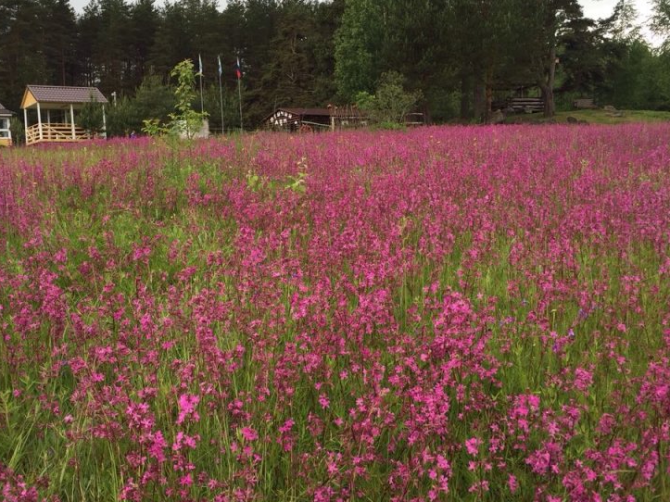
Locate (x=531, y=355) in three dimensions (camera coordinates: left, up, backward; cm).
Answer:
(-94, -49, -278)

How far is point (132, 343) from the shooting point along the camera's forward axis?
2.56 m

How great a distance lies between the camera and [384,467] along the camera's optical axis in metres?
2.13

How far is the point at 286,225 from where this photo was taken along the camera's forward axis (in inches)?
190

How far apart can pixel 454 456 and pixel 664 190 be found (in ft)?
15.6

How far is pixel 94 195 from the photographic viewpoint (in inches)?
244

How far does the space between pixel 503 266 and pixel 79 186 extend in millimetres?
4852

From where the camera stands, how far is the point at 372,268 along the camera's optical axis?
3259 millimetres

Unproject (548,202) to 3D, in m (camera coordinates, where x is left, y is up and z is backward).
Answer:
(-1.99, 0.46, -5.39)

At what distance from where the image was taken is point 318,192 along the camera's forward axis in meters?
6.05

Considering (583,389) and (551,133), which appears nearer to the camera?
(583,389)

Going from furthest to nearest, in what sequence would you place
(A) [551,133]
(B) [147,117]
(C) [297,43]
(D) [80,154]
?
(C) [297,43] → (B) [147,117] → (A) [551,133] → (D) [80,154]

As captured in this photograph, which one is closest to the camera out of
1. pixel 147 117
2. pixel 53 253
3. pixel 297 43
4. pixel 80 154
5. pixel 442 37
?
pixel 53 253

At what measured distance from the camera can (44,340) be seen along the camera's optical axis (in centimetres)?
292

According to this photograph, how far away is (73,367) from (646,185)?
5721 millimetres

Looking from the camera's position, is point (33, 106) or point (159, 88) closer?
point (159, 88)

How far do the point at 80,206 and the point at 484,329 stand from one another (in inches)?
187

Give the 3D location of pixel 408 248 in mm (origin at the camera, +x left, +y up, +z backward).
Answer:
(-467, 18, -3669)

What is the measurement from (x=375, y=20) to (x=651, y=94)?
4864cm

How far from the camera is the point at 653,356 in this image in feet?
8.43

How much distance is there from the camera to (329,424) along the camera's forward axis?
90.1 inches

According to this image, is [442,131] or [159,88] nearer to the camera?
[442,131]

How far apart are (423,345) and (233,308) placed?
0.97 metres
